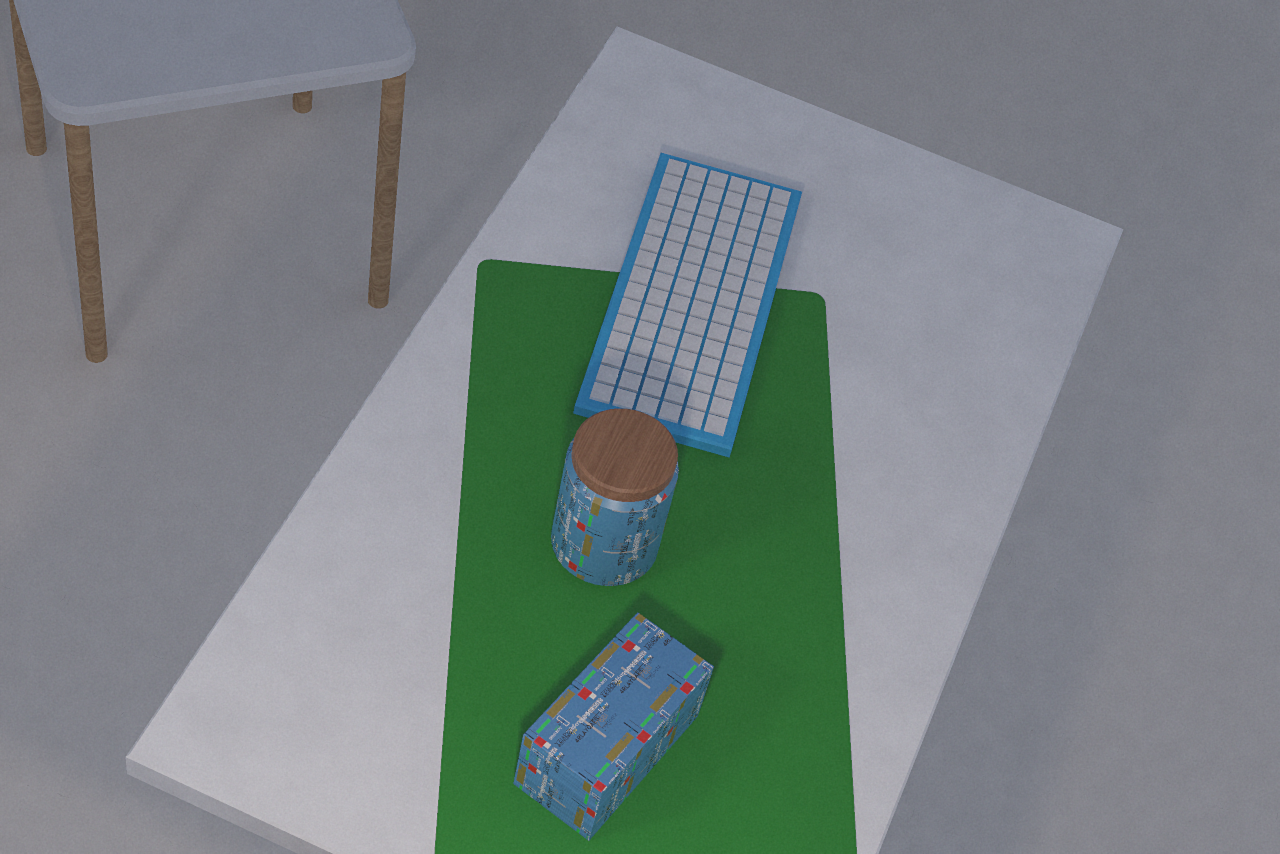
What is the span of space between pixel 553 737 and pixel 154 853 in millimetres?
1085

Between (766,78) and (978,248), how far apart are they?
1.453m

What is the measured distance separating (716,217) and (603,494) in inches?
15.94

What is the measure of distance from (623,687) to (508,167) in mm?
1720

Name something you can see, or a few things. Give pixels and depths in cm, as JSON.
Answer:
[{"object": "box", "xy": [612, 725], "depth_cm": 148.7}]

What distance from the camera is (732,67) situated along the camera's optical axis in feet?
10.891

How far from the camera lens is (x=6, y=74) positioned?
3.094m

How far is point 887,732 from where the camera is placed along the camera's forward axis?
1.601 meters

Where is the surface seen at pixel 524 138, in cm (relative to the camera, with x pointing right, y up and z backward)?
(-16.9, 42.2, -316.4)

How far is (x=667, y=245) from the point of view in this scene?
1.841 metres

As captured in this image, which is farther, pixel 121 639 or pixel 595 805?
pixel 121 639

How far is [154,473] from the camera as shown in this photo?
2.717m

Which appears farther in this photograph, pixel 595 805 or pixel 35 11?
pixel 35 11

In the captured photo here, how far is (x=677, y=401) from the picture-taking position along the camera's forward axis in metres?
1.739

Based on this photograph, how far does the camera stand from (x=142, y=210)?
2.976m

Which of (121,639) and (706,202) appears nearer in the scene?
(706,202)

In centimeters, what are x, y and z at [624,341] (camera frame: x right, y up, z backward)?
(-1.3, 7.0, -176.9)

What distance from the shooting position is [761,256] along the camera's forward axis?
1.848 metres
